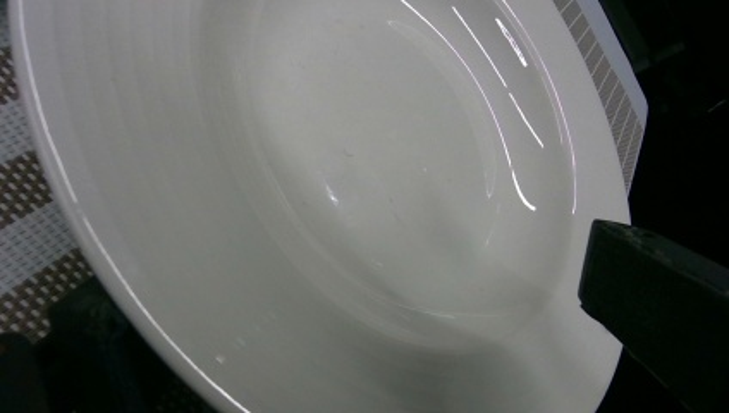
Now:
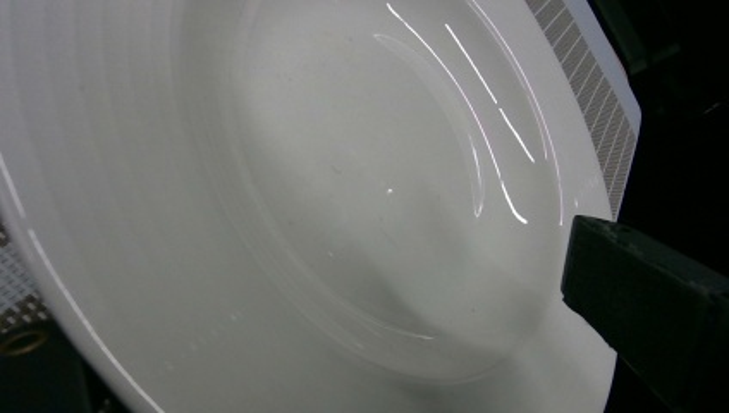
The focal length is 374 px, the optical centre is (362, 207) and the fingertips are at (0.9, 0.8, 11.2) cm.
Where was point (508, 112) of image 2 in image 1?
[519, 98]
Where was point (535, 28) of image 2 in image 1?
[559, 21]
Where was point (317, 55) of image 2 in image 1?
[330, 42]
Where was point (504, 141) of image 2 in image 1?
[515, 127]
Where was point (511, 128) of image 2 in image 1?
[521, 114]
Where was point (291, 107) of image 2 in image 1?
[305, 92]
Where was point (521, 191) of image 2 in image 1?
[531, 179]
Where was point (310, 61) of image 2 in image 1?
[324, 47]
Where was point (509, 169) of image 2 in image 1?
[520, 156]
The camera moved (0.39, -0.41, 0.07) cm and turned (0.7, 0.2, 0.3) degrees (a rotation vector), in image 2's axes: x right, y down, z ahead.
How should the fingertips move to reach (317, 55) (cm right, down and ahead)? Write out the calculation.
Match in image 1: (330, 42)
Lens distortion: small
Corrected for the turn = (330, 42) rotated by (-0.7, -0.2, -0.3) degrees = (328, 48)
Shift in x = 328 - 317 = 11 px
Pixels from centre = 328 - 362 = -34 px
Depth = (focal length × move right - pixels from centre × move ahead) / shift = (374 × 0.39 - (-34) × 0.07) / 11 = (145.86 - (-2.38)) / 11 = 148.24 / 11 = 13.5 cm
Right of the camera = (x - centre x) × depth / focal length = (317 - 362) × 13.5 / 374 = -1.6 cm
Down from the camera = (y - centre y) × depth / focal length = (55 - 207) × 13.5 / 374 = -5.5 cm
From the fingertips = (right, down, depth) - fingertips = (-1.6, -5.5, 13.5) - (0.9, 0.8, 11.2) = (-2.5, -6.3, 2.3) cm
Would the fingertips close on that exact spot? no
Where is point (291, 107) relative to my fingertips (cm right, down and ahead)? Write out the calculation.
Match in image 1: (305, 92)
Lens distortion: small
Corrected for the turn = (305, 92) rotated by (-0.7, -0.2, -0.3) degrees = (303, 97)
Shift in x = 303 - 291 = 12 px
Pixels from centre = 303 - 362 = -59 px
Depth = (focal length × move right - pixels from centre × move ahead) / shift = (374 × 0.39 - (-59) × 0.07) / 12 = (145.86 - (-4.13)) / 12 = 149.99 / 12 = 12.5 cm
Right of the camera = (x - centre x) × depth / focal length = (291 - 362) × 12.5 / 374 = -2.4 cm
Down from the camera = (y - centre y) × depth / focal length = (107 - 207) × 12.5 / 374 = -3.3 cm
From the fingertips = (right, down, depth) - fingertips = (-2.4, -3.3, 12.5) - (0.9, 0.8, 11.2) = (-3.3, -4.1, 1.3) cm
Would the fingertips close on that exact spot? no
